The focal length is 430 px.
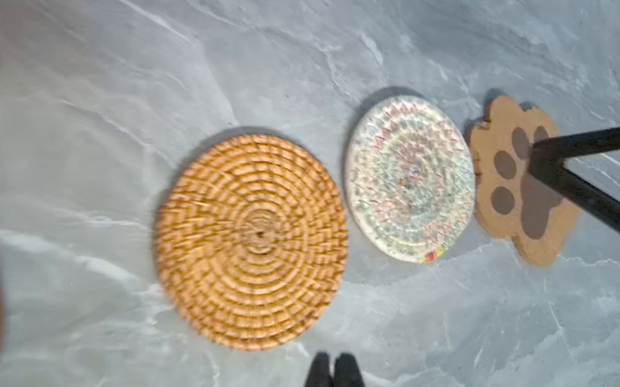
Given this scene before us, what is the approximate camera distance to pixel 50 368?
0.670ft

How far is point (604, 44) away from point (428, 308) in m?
0.33

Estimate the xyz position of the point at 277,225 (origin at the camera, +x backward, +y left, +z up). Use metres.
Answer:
(-0.247, 0.018, -0.015)

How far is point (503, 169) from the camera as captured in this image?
1.057 feet

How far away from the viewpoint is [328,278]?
0.842 ft

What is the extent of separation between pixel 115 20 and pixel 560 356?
377mm

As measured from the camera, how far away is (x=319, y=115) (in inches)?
10.58

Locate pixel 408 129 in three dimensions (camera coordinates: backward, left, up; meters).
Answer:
(-0.288, -0.068, 0.042)

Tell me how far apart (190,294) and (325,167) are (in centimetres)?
10.1

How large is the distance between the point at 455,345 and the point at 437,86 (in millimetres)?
170

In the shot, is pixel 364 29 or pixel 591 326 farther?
pixel 591 326

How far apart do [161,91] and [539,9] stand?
0.34 meters

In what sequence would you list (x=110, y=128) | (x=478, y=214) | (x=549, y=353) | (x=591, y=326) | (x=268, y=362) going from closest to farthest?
(x=110, y=128), (x=268, y=362), (x=478, y=214), (x=549, y=353), (x=591, y=326)

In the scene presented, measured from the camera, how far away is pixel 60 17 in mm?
214

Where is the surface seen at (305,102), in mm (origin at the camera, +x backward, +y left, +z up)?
(-265, 3, 54)

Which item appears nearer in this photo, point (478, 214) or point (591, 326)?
point (478, 214)

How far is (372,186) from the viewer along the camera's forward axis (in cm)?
27.1

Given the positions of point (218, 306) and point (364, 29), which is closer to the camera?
point (218, 306)

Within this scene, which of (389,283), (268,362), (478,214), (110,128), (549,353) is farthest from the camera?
(549,353)

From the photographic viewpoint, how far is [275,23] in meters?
0.26

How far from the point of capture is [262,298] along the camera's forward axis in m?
0.24

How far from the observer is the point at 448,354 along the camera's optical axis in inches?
11.58

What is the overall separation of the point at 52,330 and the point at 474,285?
0.827 ft
